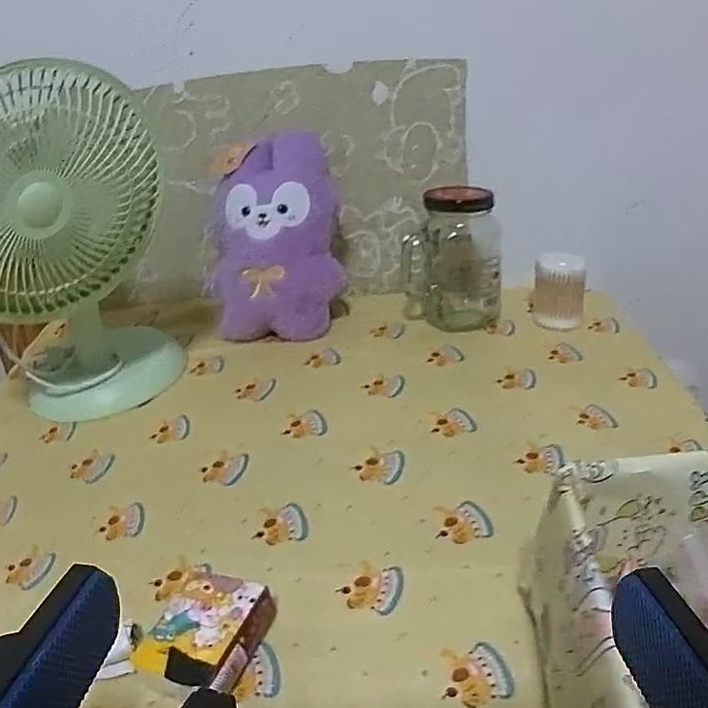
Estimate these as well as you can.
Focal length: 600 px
If you covered the left half of this photo with your hand, would most of the colourful small pack still be visible?
Answer:
no
Suppose the wrist-camera picture is spun 180 degrees. Of the colourful small pack or the purple plush toy, which ends up closer to the image's bottom?
Answer:
the purple plush toy
If a marble started at the colourful small pack and rolled straight toward the left edge of the photo, would it cross the photo's centre line?
Answer:
no
If you crop this photo from the top edge downward, is the purple plush toy the last of the two to be cut away, compared with the colourful small pack?
Answer:
no
